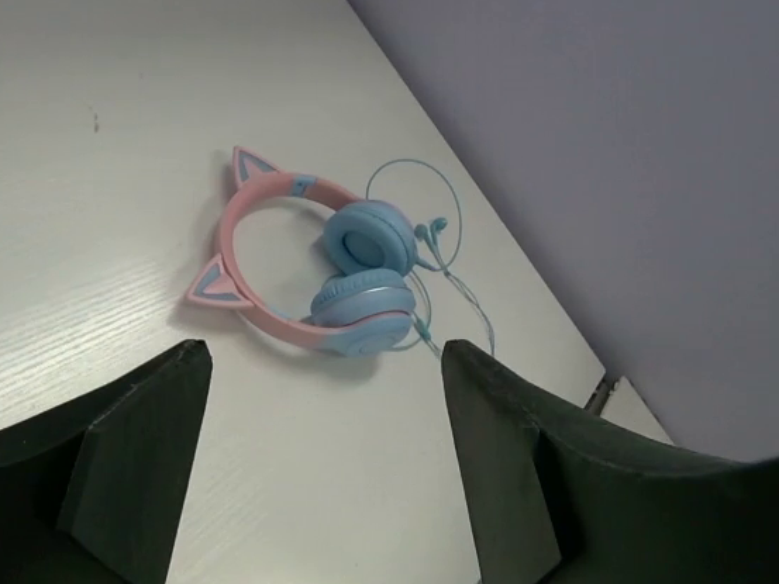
> If the cat ear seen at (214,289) should be pushed toward the sharply focused headphones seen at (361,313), do the fingers go on its left or right side in the camera image?
left
> If the arm swaps the places of the cat ear and the sharply focused headphones, which way does the cat ear travel in the image, right or left?
right
